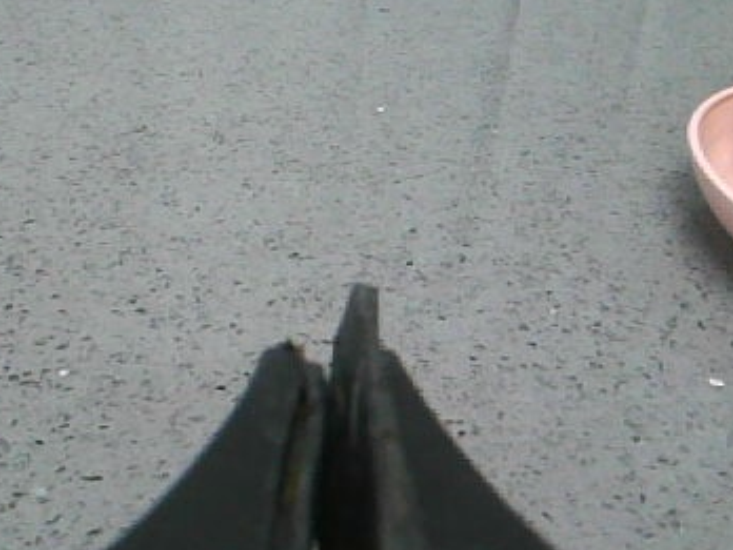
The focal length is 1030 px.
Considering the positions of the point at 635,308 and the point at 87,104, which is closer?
the point at 635,308

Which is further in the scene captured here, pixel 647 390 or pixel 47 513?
pixel 647 390

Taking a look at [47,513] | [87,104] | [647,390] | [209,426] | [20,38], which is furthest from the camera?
[20,38]

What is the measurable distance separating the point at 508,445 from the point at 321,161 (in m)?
0.146

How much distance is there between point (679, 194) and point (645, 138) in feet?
0.160

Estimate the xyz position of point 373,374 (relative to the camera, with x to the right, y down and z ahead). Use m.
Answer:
(0.001, 0.010, 0.108)

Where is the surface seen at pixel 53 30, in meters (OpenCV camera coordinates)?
(-0.135, -0.105, 0.436)

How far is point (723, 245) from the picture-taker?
1.064 feet

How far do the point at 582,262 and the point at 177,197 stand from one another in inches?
4.87

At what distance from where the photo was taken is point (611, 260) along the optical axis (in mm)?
310

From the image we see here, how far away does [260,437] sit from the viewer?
9.7 cm

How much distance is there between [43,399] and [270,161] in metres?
0.138

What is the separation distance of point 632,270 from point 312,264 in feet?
0.310

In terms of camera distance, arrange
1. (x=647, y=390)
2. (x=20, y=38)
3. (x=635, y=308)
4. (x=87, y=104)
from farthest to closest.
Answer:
1. (x=20, y=38)
2. (x=87, y=104)
3. (x=635, y=308)
4. (x=647, y=390)

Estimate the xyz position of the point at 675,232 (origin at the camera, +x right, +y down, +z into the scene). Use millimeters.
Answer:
(97, -14, 329)

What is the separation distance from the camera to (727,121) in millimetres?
360

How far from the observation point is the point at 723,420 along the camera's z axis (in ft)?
0.817

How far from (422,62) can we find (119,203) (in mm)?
184

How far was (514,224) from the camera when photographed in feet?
1.062

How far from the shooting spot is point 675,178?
36.6 cm

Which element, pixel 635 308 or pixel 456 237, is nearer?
pixel 635 308

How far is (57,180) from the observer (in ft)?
1.043

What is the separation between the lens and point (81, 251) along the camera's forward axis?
283mm
